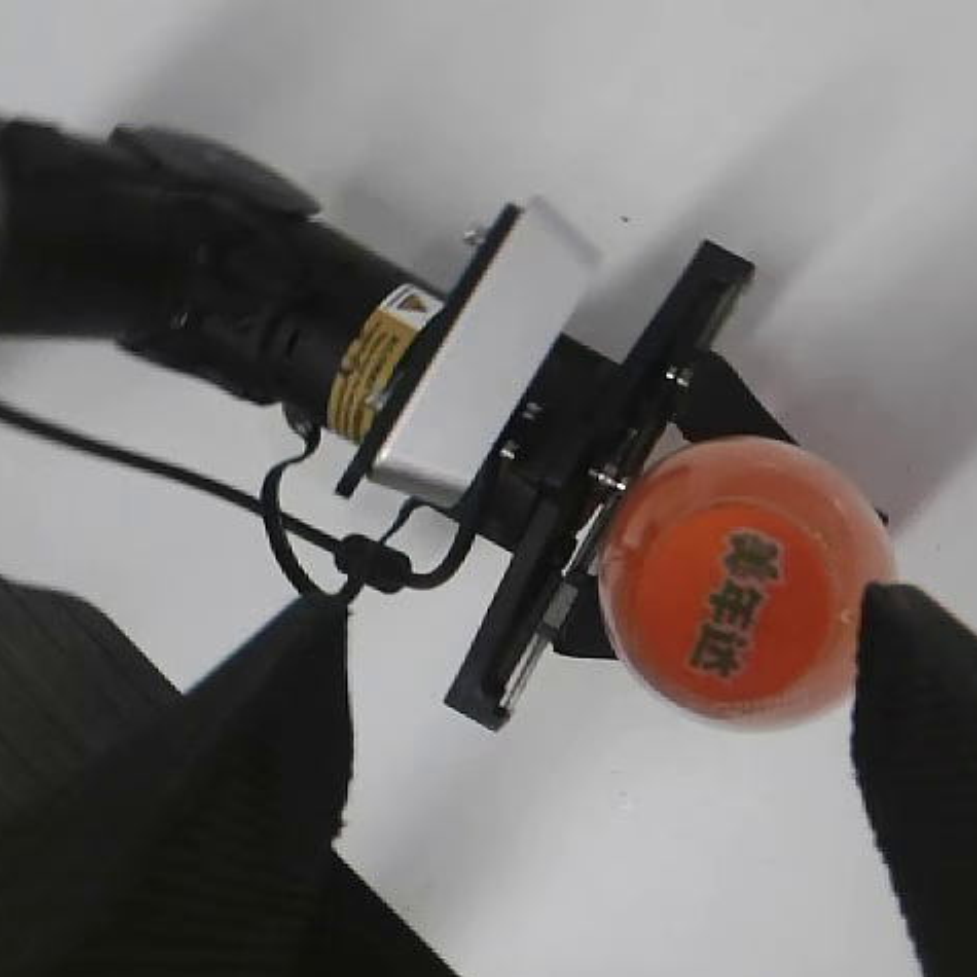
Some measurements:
Input: which way to nudge the arm for the cap @ (745, 581), left or right
Output: Right.
Input: Give the depth of the cap @ (745, 581) relative to the camera.
Output: ~0.15 meters.
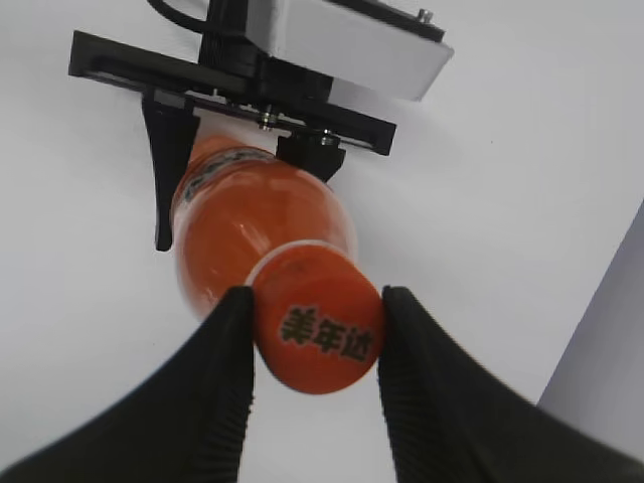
Input: Give the depth of the cap @ (317, 337) relative to the camera.
Output: ~0.10 meters.
